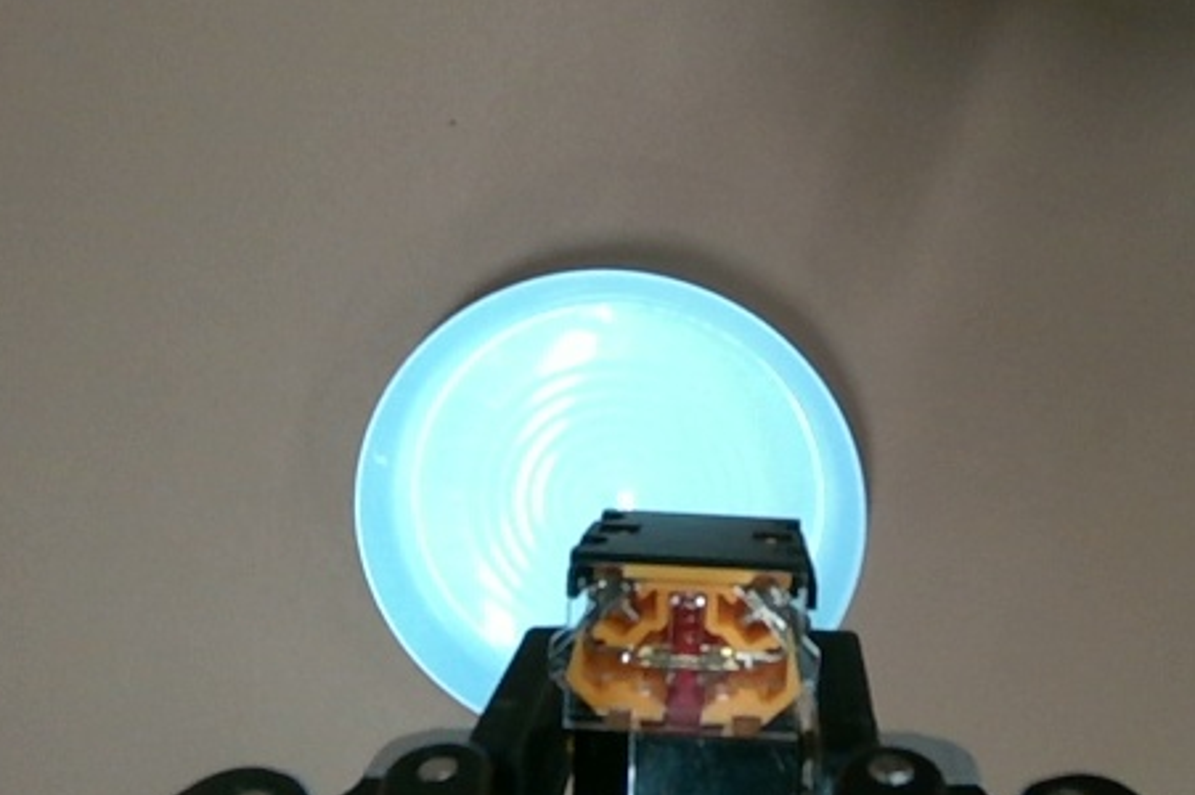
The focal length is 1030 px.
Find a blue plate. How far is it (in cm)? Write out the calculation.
Position in the image: (576, 396)
Opposite edges: (358, 528), (840, 416)
Size in the image = √((840 − 358)² + (528 − 416)²) = 495 px
Actual size ≈ 18.0 cm
Distance from the camera = focal length × actual size ÷ size in the image = 1030 × 18.0 ÷ 495 = 37.5 cm
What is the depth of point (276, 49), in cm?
35.5
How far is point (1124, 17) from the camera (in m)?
0.361
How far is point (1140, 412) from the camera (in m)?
0.390
